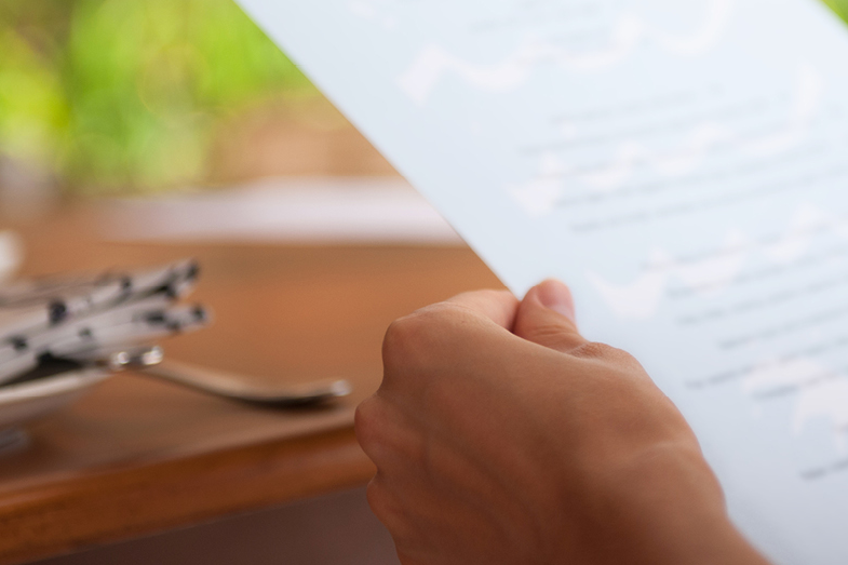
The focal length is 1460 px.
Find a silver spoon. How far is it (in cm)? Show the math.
Pixel: (226, 381)
Opposite edges: (103, 359), (350, 392)
Apparent span = √((350 - 103)² + (392 - 359)²) = 249 px
Actual span ≈ 11.0 cm
Distance = focal length × actual span / apparent span = 1460 × 11.0 / 249 = 64.5 cm
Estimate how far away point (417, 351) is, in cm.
54.0
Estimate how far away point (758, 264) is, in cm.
60.6
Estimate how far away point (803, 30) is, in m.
0.692
